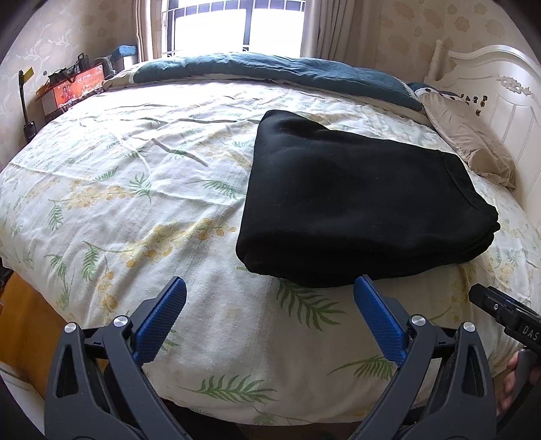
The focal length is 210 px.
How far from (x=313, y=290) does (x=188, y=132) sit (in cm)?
29.5

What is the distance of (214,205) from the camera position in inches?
7.51

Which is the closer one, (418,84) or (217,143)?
(217,143)

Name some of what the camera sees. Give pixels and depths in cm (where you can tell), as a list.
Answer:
- bright window (233, 26)
- wide bed (135, 209): 17.6 cm
- dark teal quilt (277, 69): 62.7 cm
- beige pillow (473, 142)
- orange printed box (74, 89)
- carved white headboard (500, 88)

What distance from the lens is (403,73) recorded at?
105.0 cm

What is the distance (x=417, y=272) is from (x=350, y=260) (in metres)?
0.084

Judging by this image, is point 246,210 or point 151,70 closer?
point 246,210

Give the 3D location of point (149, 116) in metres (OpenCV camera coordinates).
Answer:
(-0.261, -0.218, 0.354)

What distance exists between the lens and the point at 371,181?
0.175m

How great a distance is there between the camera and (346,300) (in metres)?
0.144

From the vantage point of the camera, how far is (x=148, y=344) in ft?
0.205

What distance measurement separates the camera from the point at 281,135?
213 mm

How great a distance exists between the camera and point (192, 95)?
1.616 ft

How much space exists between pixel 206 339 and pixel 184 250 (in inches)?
2.82

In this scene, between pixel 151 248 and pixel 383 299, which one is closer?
pixel 383 299

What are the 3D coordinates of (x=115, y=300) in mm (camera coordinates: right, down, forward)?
(-119, 63, 117)

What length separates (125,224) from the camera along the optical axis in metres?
0.163

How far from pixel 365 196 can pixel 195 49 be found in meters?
2.051
